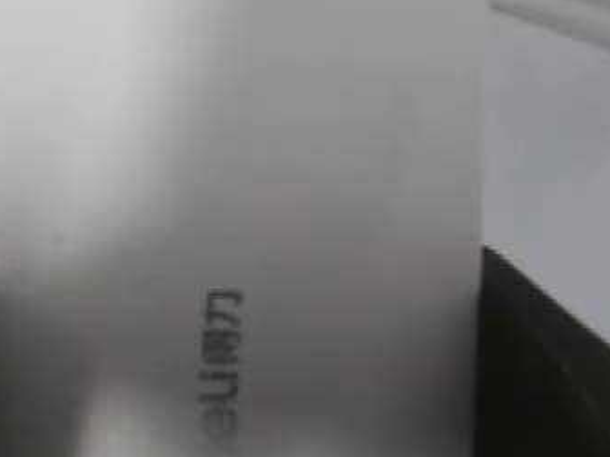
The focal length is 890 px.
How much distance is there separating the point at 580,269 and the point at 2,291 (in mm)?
197

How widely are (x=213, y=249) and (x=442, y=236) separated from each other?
0.087 ft

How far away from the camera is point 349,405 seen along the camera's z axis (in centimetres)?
10.9

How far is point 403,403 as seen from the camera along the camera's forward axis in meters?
0.110

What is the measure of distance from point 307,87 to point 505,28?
0.171 meters

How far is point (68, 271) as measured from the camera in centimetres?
10.4

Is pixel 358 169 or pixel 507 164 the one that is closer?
pixel 358 169

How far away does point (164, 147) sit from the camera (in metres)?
0.102

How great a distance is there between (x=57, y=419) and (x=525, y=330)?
5.4 centimetres

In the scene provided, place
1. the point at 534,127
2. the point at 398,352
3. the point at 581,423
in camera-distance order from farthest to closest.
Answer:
the point at 534,127, the point at 398,352, the point at 581,423

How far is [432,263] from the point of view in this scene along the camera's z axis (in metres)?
0.107

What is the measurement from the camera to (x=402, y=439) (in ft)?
0.365

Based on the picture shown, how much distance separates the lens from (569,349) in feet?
0.314

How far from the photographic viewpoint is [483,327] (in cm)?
10.7

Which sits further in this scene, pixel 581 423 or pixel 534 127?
pixel 534 127

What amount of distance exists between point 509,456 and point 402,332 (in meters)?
0.017

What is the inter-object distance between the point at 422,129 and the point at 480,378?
0.099 feet

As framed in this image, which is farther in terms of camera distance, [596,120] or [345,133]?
[596,120]

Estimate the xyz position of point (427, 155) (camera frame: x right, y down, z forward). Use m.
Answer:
(0.014, -0.009, 0.104)

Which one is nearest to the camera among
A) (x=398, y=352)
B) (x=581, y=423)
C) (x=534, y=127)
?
(x=581, y=423)

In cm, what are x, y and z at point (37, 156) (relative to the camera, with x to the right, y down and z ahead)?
(-3.1, -0.8, 10.1)

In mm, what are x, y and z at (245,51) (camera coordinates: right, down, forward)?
(-7, -20, 100)

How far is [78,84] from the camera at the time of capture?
10.0cm
